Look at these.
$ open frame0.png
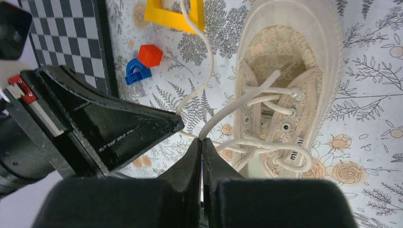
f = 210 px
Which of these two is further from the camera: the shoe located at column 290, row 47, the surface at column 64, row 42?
the surface at column 64, row 42

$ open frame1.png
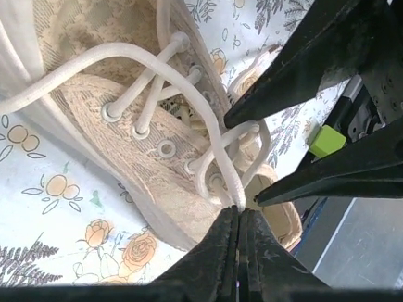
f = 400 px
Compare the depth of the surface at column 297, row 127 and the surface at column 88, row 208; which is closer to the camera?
the surface at column 88, row 208

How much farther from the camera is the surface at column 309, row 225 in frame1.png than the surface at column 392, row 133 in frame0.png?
23 cm

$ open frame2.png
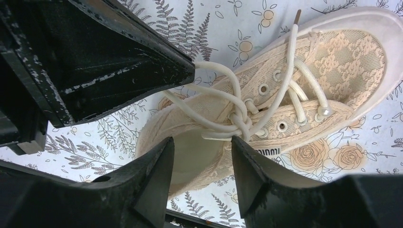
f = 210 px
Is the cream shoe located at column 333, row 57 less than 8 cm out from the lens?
no

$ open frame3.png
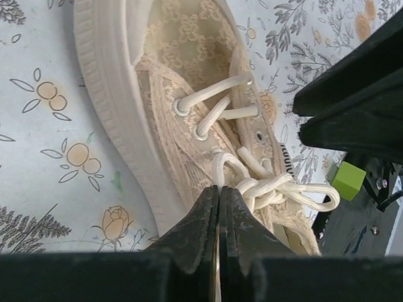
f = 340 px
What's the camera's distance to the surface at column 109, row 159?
approx. 20 cm

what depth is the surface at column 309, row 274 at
approx. 3 cm

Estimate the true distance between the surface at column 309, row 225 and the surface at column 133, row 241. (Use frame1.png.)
approx. 23 cm

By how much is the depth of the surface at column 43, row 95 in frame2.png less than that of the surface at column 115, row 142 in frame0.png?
9 cm

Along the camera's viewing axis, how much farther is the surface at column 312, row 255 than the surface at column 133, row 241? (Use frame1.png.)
approx. 17 cm

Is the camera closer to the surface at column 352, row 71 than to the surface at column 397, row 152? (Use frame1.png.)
no

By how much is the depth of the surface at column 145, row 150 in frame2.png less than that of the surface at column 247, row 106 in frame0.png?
4 cm

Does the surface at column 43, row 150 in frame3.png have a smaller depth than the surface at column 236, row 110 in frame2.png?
no

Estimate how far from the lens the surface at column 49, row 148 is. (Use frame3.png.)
approx. 18 cm

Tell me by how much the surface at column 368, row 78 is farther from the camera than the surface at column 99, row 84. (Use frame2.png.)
approx. 4 cm

